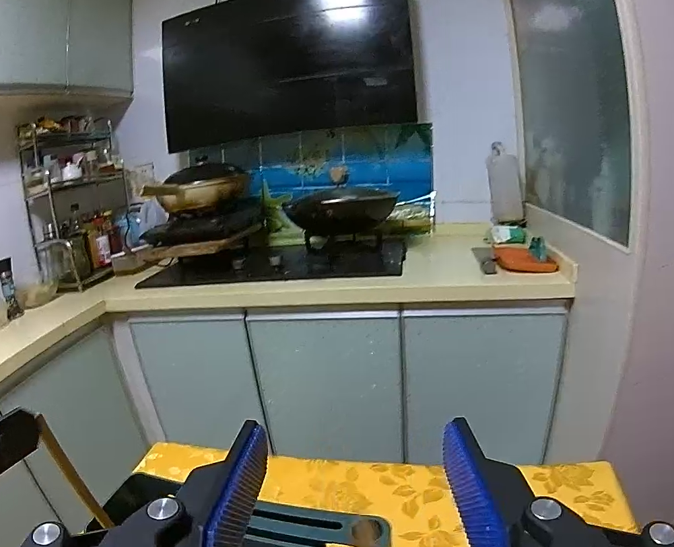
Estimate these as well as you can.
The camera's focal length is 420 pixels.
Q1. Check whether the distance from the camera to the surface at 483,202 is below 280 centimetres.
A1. yes

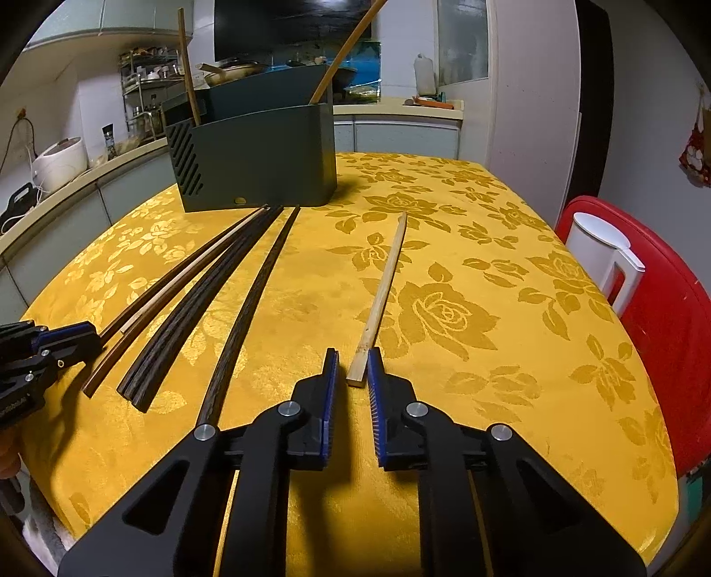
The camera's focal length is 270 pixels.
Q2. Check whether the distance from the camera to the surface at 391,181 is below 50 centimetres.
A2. yes

